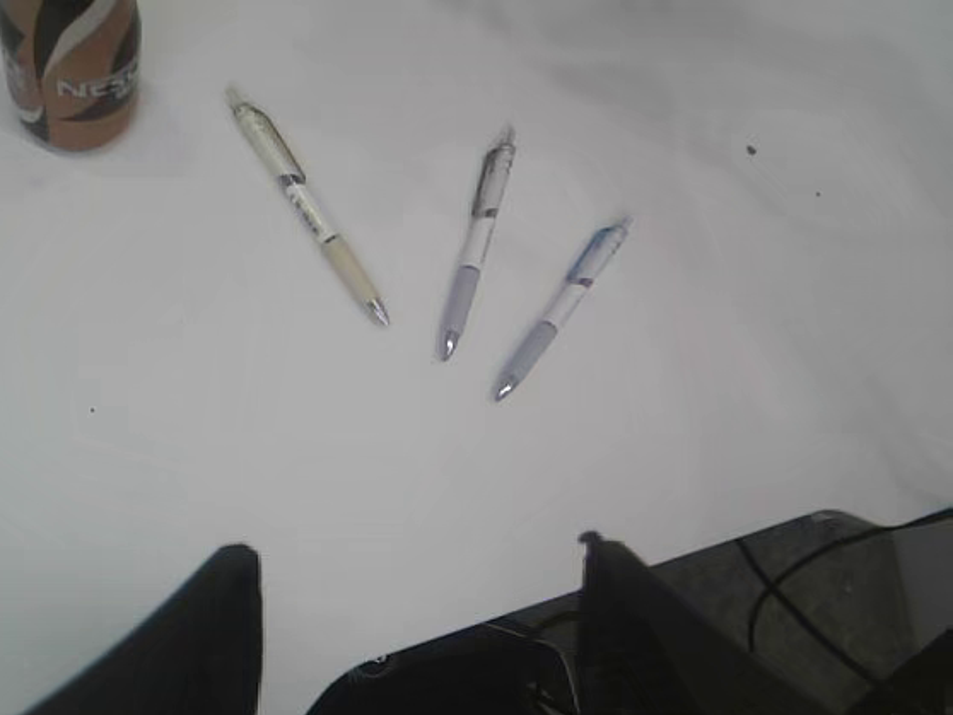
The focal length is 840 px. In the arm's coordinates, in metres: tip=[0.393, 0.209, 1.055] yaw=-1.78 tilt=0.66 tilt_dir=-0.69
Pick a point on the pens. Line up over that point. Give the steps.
Pens: at (475, 248)
Going straight down, the gripper lands at: (199, 571)
Gap right in the picture ≈ 0.139 m
Gap up in the picture ≈ 0.178 m
Picture right, in the arm's axes = (cos(yaw), sin(yaw)) = (cos(-1.78), sin(-1.78)) = (-0.208, -0.978)
Picture up, in the arm's axes = (-sin(yaw), cos(yaw)) = (0.978, -0.208)
Move = gap right · picture right + gap up · picture up = 0.139 · (-0.208, -0.978) + 0.178 · (0.978, -0.208) = (0.145, -0.173) m
New position = tip + move = (0.393, 0.209) + (0.145, -0.173) = (0.538, 0.036) m
Length of the move = √(0.145² + (-0.173)²) = 0.226 m
Lined up before the move (within 0.02 m)? 0.226 ≥ 0.02, so no
